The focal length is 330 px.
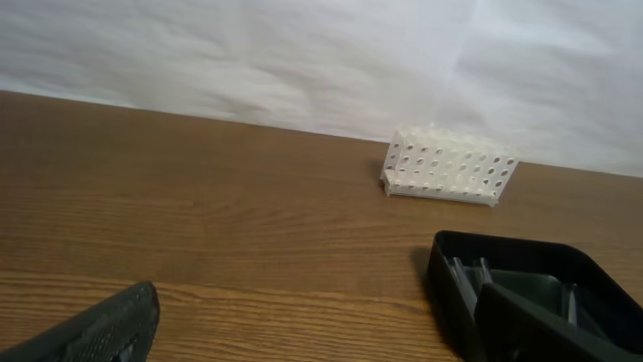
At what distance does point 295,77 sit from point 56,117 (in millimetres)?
391

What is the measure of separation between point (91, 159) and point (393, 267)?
16.19 inches

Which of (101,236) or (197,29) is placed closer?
(101,236)

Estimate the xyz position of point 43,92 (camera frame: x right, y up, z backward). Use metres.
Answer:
(-0.483, 0.160, -0.572)

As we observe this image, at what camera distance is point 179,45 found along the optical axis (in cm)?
54.3

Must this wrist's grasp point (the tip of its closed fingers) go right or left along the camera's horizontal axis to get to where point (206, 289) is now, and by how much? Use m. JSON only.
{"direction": "left", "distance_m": 0.098}

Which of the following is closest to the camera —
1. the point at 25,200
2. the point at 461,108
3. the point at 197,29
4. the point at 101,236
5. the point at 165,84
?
the point at 101,236

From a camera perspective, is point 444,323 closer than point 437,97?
Yes

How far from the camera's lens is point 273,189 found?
0.44 m

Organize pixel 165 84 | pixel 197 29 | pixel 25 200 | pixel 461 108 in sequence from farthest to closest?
pixel 461 108 → pixel 165 84 → pixel 197 29 → pixel 25 200

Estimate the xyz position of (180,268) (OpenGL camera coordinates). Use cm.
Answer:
(-12.7, -8.2, -30.5)

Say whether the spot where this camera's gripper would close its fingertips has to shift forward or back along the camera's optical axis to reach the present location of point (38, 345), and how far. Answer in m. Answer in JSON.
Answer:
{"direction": "back", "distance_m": 0.035}

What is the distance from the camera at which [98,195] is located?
0.37 m

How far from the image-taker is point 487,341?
0.09 m

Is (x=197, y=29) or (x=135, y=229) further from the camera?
(x=197, y=29)

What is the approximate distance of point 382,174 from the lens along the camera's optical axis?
0.49m

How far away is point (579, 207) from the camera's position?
0.55 metres

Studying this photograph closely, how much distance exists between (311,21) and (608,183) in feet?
2.22

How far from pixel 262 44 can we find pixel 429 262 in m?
0.43

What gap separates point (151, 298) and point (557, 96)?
75.4cm

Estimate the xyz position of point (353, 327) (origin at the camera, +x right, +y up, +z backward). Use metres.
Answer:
(0.033, -0.127, -0.283)

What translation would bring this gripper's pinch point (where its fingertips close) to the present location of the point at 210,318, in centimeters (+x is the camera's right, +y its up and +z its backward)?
(-8.7, -7.7, -17.1)

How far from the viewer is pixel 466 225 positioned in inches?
17.61

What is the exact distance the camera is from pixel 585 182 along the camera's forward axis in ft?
2.12

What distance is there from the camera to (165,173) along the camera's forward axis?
0.43m

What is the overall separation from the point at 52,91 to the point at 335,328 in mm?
634

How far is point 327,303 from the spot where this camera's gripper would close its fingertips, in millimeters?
217
